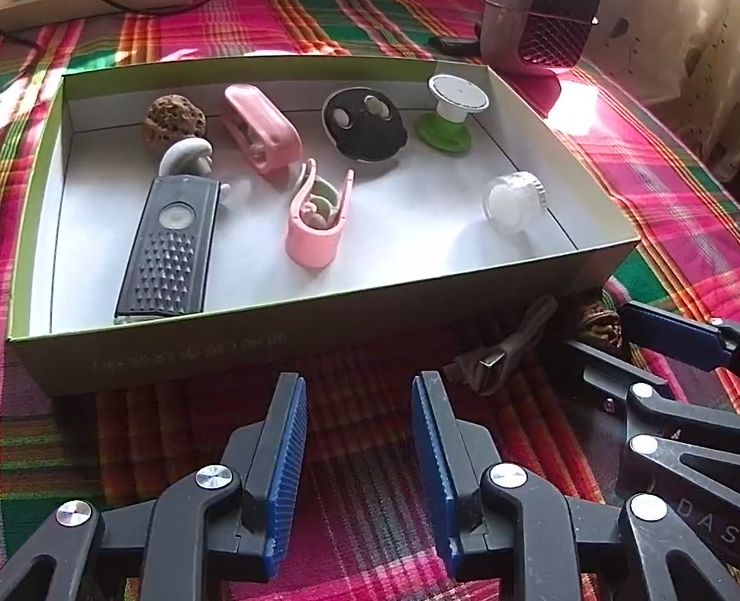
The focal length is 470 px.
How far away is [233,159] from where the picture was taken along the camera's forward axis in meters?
0.205

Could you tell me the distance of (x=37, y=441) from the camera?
4.55 inches

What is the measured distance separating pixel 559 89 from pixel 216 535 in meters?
0.422

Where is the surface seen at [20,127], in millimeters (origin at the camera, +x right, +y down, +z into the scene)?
(-189, -90, 190)

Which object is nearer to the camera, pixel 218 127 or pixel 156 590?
pixel 156 590

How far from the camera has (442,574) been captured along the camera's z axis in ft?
0.406

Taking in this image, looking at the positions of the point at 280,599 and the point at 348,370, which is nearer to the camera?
the point at 280,599

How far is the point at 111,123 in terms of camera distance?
19.8 centimetres

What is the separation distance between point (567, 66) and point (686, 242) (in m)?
0.197

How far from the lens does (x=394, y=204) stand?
0.696 feet

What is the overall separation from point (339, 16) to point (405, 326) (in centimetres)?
32.1

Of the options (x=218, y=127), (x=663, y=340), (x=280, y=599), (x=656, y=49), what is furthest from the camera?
(x=656, y=49)

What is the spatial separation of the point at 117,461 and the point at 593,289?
209 millimetres

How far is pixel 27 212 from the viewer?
121mm

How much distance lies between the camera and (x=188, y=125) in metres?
0.179

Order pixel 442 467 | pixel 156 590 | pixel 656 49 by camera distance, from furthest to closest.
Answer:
pixel 656 49 > pixel 442 467 > pixel 156 590

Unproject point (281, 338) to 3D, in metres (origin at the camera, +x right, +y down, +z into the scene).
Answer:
(-0.026, 0.012, 0.140)

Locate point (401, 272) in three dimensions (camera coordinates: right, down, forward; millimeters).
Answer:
(13, -11, 189)

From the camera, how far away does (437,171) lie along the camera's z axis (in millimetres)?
235

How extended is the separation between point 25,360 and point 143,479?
4.8 cm

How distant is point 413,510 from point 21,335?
0.126 meters

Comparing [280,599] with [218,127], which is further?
[218,127]

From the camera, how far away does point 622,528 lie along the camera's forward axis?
0.068 meters
